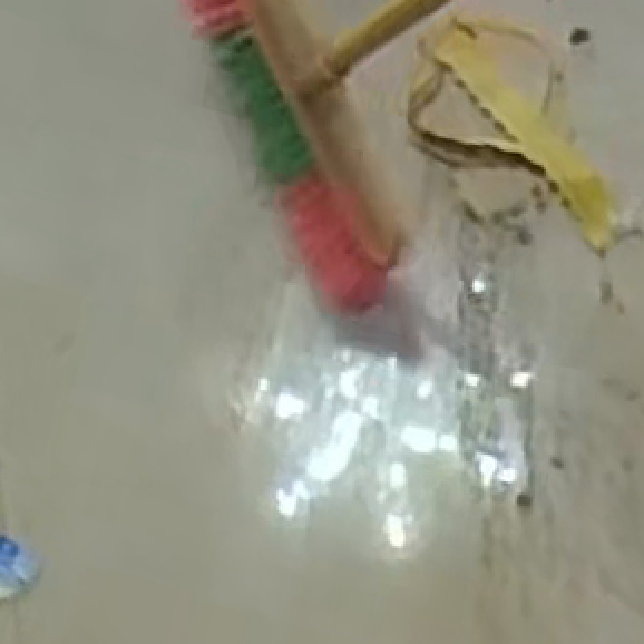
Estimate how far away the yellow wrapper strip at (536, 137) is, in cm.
148.7
